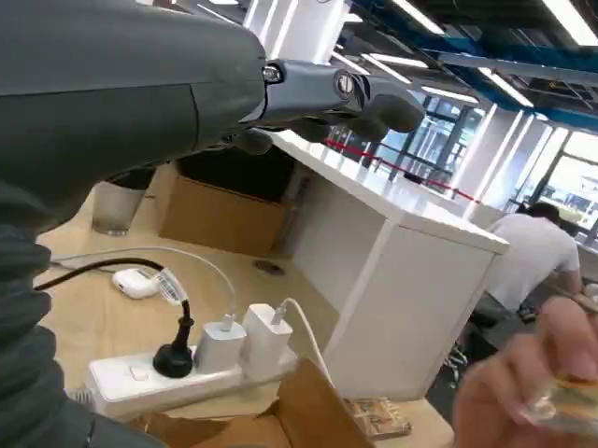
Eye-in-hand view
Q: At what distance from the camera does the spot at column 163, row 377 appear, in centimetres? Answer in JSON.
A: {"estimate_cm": 37.8}
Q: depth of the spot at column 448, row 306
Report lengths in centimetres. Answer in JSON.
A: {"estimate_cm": 47.8}
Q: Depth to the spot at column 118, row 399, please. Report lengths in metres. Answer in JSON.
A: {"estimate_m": 0.338}
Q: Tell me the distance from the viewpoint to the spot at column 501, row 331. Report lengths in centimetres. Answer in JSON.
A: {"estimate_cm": 195.0}
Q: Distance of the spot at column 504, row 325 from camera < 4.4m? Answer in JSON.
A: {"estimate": true}
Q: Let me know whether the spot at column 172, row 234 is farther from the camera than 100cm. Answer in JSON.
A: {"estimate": false}
